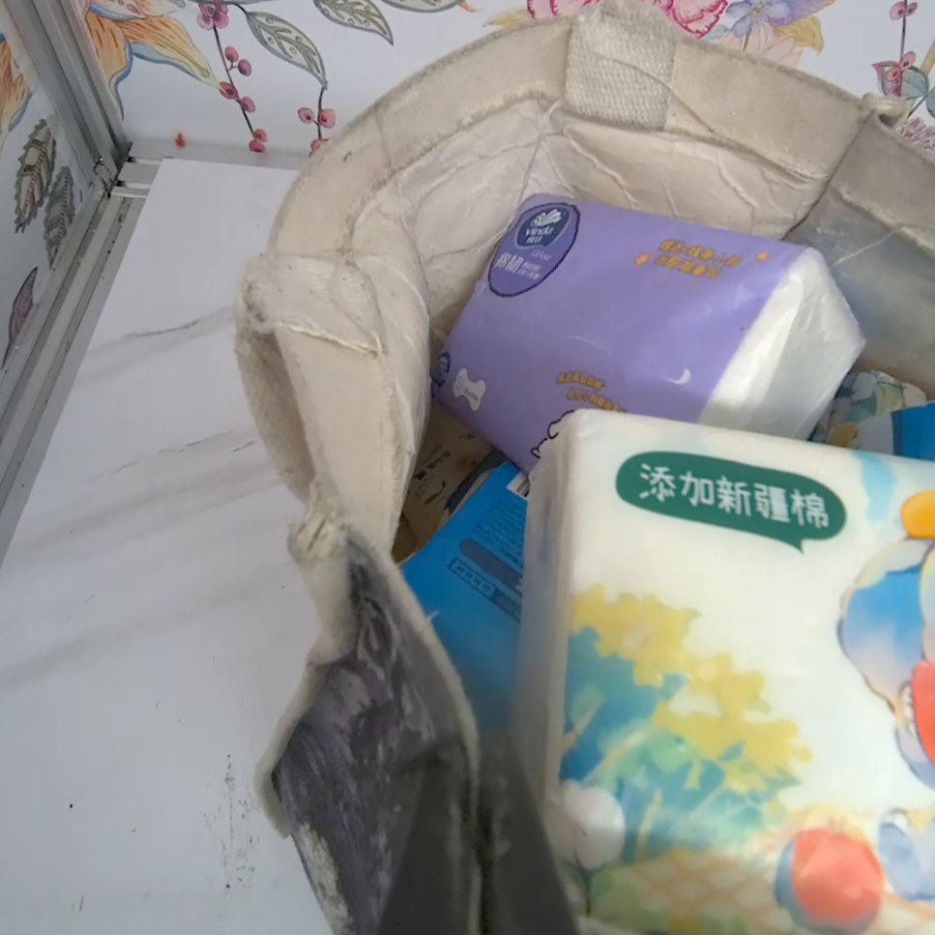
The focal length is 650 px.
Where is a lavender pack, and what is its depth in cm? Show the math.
Location: (623, 323)
Opposite edges: (459, 316), (834, 393)
Size in the image = √((834 − 459)² + (393 − 316)²) = 383 px
Physical size ≈ 11.6 cm
Distance from the camera = focal length × physical size / size in the image = 650 × 11.6 / 383 = 19.7 cm
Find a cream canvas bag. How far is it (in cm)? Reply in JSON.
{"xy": [663, 131], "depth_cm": 21.6}
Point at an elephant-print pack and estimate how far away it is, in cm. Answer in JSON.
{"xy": [895, 693], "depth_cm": 11.0}
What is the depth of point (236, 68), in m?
0.547
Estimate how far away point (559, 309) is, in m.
0.199
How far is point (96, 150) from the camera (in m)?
0.577
